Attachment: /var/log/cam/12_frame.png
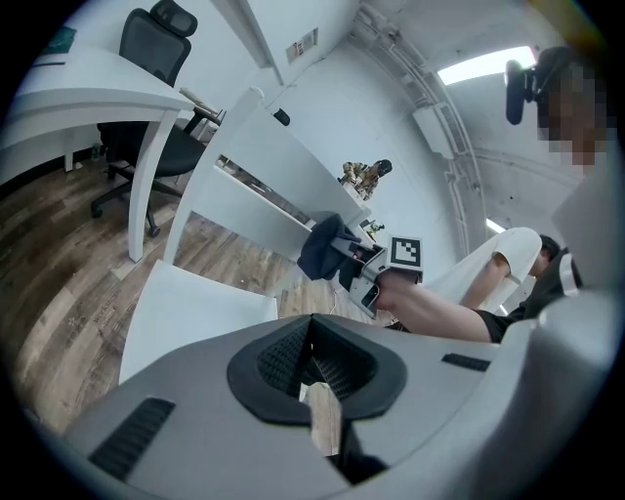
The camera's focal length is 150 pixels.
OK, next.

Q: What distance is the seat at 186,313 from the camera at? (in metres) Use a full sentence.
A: From the lens, the seat at 186,313 is about 0.262 m away.
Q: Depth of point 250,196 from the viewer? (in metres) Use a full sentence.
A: Seen from the camera, point 250,196 lies at a depth of 0.259 m.
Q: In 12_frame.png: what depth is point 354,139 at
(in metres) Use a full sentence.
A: By my estimate, point 354,139 is 2.188 m from the camera.
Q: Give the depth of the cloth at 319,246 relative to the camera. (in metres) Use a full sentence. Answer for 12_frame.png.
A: The distance between the lens and the cloth at 319,246 is 0.331 m.
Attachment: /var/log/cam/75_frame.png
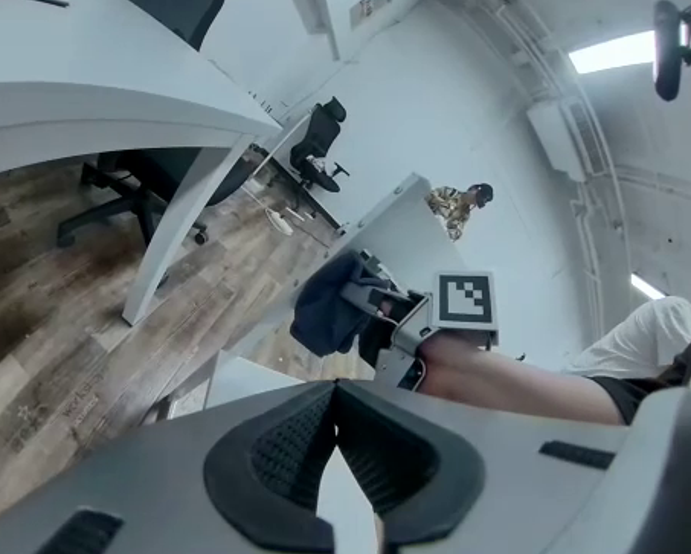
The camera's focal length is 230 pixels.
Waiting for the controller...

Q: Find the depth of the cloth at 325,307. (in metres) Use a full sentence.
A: The estimated depth of the cloth at 325,307 from the camera is 0.310 m.
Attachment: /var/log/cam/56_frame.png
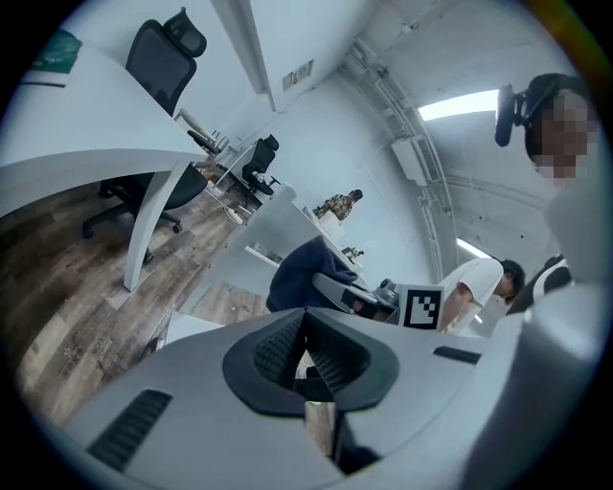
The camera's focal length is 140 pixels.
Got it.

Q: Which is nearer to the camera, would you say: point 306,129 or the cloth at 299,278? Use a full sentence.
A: Of point 306,129 and the cloth at 299,278, nearest the camera position is the cloth at 299,278.
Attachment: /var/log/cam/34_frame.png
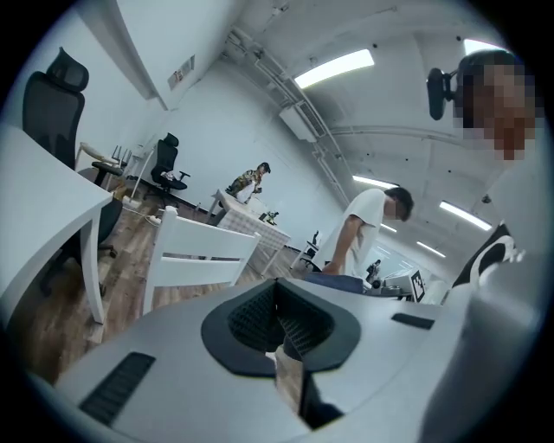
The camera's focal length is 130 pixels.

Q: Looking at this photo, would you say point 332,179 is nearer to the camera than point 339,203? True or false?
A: True
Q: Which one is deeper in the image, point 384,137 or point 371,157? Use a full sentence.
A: Checking point 371,157 against point 384,137, the farther from the camera turns out to be point 371,157.
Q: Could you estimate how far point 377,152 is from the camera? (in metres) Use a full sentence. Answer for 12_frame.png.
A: The depth of point 377,152 is 2.293 m.
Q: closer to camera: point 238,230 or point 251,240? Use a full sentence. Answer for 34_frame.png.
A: When point 238,230 and point 251,240 are compared by distance to the camera, the closer is point 251,240.
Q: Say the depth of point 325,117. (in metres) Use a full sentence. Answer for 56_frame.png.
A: Point 325,117 sits 2.131 m from the camera.
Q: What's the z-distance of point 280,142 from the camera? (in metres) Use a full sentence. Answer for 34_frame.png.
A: In camera coordinates, point 280,142 has a depth of 2.911 m.
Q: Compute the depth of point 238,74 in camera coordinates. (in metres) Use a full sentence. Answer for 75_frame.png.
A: Point 238,74 lies at roughly 1.269 m from the camera.
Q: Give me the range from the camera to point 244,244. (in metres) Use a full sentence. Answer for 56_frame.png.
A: The distance between the lens and point 244,244 is 0.252 m.
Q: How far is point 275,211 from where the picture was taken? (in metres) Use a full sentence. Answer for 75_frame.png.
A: Along the camera's viewing axis, point 275,211 is 1.893 m out.
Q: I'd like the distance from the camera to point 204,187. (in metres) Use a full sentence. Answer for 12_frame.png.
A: Point 204,187 appears at a camera distance of 0.218 m.
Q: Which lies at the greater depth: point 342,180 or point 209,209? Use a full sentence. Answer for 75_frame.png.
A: Between point 342,180 and point 209,209, the more distant from the lens is point 342,180.
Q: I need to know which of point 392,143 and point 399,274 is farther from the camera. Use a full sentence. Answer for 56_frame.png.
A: As for point 392,143 and point 399,274, the farther away is point 399,274.
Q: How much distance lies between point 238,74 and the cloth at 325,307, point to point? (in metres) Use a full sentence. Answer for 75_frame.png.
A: Point 238,74 and the cloth at 325,307 are 1.979 m apart.
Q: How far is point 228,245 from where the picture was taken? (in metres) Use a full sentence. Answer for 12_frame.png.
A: The range from the camera to point 228,245 is 1.014 m.
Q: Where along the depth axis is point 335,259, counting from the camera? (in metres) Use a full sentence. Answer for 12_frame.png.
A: By my estimate, point 335,259 is 0.330 m from the camera.
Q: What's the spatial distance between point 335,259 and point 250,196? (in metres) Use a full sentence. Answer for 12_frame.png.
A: The 3D distance between point 335,259 and point 250,196 comes to 0.221 m.
